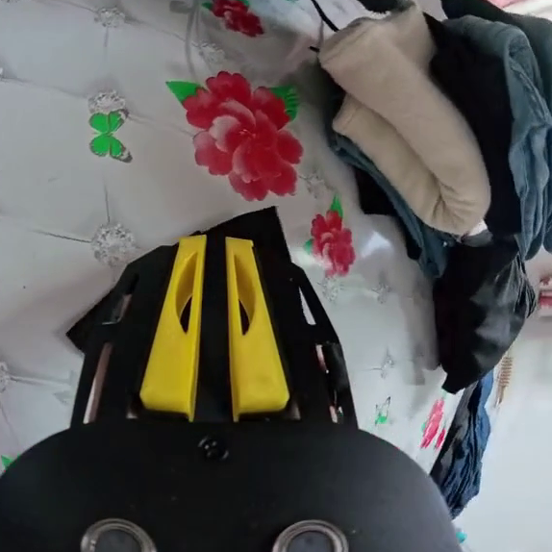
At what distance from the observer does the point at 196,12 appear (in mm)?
198

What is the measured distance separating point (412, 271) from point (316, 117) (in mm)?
287

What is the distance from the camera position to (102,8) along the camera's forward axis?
0.136 meters

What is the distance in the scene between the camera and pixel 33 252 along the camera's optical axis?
0.133 metres

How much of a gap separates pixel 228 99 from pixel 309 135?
107 millimetres

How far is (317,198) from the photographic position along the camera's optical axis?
0.294 meters

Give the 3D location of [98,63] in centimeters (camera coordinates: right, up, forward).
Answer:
(-14.2, 17.7, 14.6)

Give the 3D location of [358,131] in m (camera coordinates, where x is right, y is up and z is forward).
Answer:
(0.096, 0.153, 0.266)

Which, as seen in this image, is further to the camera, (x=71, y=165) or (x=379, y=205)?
(x=379, y=205)

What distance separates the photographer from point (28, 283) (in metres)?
0.132

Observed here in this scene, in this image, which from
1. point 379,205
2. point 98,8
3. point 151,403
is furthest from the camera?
point 379,205

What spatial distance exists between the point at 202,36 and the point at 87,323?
0.980ft

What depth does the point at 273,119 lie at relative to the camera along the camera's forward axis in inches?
10.15

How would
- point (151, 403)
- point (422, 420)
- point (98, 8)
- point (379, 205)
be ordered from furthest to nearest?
1. point (422, 420)
2. point (379, 205)
3. point (98, 8)
4. point (151, 403)

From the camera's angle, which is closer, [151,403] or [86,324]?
[151,403]

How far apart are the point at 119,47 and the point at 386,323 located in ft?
1.500

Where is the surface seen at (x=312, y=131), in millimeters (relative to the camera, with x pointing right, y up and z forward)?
(49, 168, 292)

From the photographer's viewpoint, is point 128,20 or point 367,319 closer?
point 128,20

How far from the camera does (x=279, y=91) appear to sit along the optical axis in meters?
0.264

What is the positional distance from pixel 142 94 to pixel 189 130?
0.173 feet

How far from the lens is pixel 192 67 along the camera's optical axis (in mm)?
200

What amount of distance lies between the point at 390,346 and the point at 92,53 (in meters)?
0.506

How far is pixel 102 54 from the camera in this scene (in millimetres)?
146
